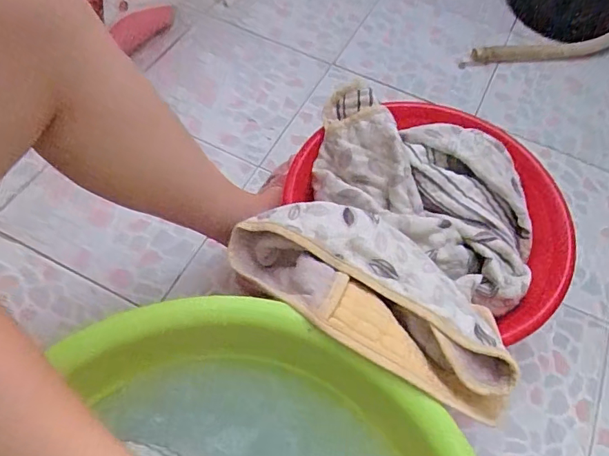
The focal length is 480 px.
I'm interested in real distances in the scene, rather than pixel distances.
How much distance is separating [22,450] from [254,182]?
532 millimetres

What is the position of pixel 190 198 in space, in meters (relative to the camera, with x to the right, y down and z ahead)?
(-0.123, -0.032, 0.511)

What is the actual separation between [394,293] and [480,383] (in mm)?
114

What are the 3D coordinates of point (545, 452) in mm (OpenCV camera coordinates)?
(300, 280, 593)

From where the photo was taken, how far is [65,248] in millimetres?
696

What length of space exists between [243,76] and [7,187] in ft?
1.400

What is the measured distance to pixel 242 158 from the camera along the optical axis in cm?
79.5

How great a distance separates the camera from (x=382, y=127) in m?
0.614

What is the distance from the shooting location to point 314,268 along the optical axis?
0.514 m

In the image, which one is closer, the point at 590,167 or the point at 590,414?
the point at 590,414

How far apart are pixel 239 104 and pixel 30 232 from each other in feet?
1.281

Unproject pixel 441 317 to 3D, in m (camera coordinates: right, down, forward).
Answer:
(0.134, 0.088, 0.468)

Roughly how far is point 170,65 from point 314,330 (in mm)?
633

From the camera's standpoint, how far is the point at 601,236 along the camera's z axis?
0.728m

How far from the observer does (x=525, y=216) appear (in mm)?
615

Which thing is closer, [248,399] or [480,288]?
[248,399]

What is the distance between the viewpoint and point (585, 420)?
0.616 meters

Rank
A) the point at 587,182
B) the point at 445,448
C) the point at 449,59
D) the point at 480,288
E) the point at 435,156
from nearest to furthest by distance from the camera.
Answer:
1. the point at 445,448
2. the point at 480,288
3. the point at 435,156
4. the point at 587,182
5. the point at 449,59

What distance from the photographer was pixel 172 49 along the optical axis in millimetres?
905

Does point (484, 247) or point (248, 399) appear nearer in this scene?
point (248, 399)

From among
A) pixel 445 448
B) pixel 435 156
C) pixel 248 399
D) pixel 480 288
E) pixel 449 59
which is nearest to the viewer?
pixel 445 448

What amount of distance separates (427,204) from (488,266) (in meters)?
0.121

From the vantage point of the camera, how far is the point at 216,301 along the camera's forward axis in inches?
18.63
